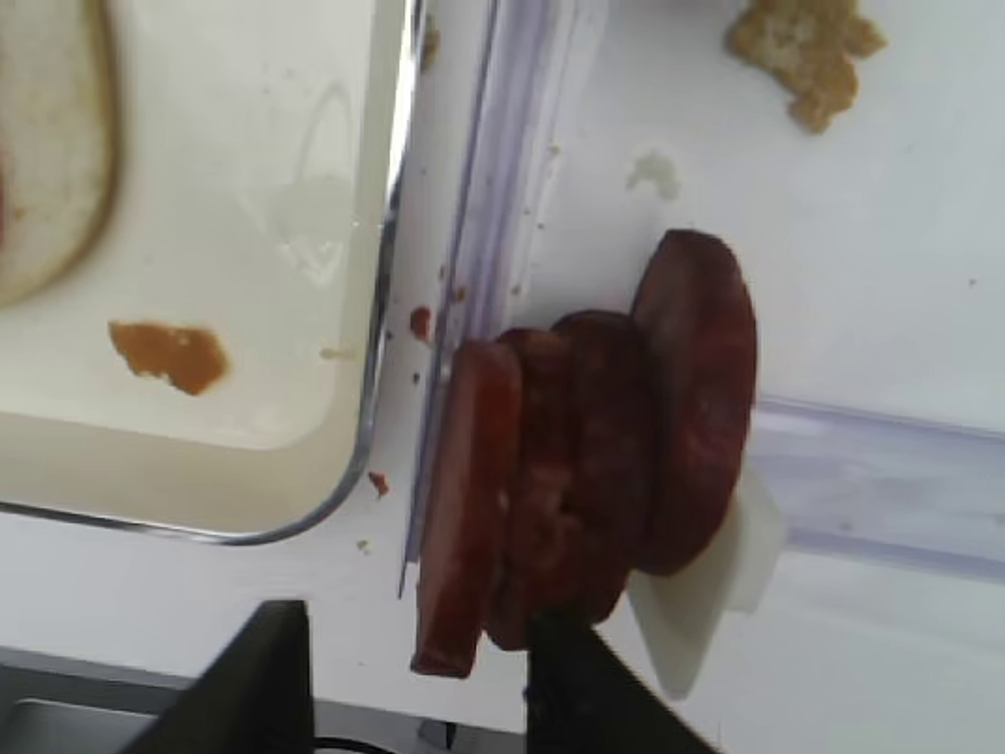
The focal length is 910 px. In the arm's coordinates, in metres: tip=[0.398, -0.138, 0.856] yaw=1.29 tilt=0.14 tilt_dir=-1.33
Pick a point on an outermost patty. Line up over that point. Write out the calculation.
Outermost patty: pixel (462, 499)
Where the gripper would land: (438, 571)
Gap right in the picture ≈ 0.003 m
Gap up in the picture ≈ 0.011 m
Picture right, in the arm's axes = (cos(yaw), sin(yaw)) = (cos(1.29), sin(1.29)) = (0.277, 0.961)
Picture up, in the arm's axes = (-sin(yaw), cos(yaw)) = (-0.961, 0.277)
Move = gap right · picture right + gap up · picture up = 0.003 · (0.277, 0.961) + 0.011 · (-0.961, 0.277) = (-0.010, 0.006) m
New position = tip + move = (0.398, -0.138) + (-0.010, 0.006) = (0.388, -0.132) m
Length of the move = √((-0.010)² + 0.006²) = 0.012 m
Lined up before moving (within 0.02 m)? 0.012 < 0.02, so yes
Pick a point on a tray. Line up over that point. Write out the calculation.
Tray: pixel (287, 244)
Where the gripper would land: (438, 571)
Gap right in the picture ≈ -0.038 m
Gap up in the picture ≈ 0.032 m
Picture right, in the arm's axes = (cos(yaw), sin(yaw)) = (cos(1.29), sin(1.29)) = (0.277, 0.961)
Picture up, in the arm's axes = (-sin(yaw), cos(yaw)) = (-0.961, 0.277)
Move = gap right · picture right + gap up · picture up = -0.038 · (0.277, 0.961) + 0.032 · (-0.961, 0.277) = (-0.041, -0.028) m
New position = tip + move = (0.398, -0.138) + (-0.041, -0.028) = (0.357, -0.166) m
Length of the move = √((-0.041)² + (-0.028)²) = 0.050 m
Lined up before moving (within 0.02 m)? 0.050 ≥ 0.02, so no
